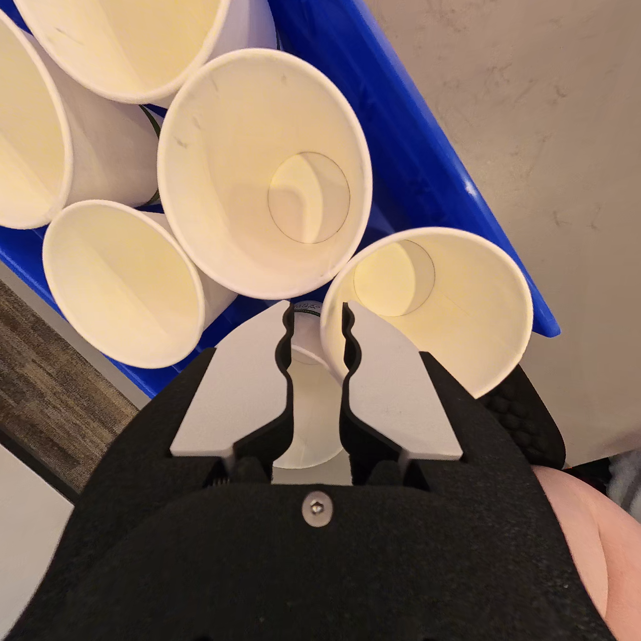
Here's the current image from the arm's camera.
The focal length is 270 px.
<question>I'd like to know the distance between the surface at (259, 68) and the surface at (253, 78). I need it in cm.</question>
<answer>0.5 cm</answer>
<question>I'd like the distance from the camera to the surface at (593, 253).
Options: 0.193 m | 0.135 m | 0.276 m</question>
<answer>0.193 m</answer>
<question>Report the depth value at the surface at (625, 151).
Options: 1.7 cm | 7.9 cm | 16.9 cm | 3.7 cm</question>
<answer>16.9 cm</answer>
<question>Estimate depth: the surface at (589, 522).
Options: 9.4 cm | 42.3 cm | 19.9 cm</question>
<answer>19.9 cm</answer>
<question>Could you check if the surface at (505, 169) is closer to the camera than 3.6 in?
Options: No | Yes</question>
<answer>No</answer>
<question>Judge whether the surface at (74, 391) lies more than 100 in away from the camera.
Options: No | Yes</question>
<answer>No</answer>
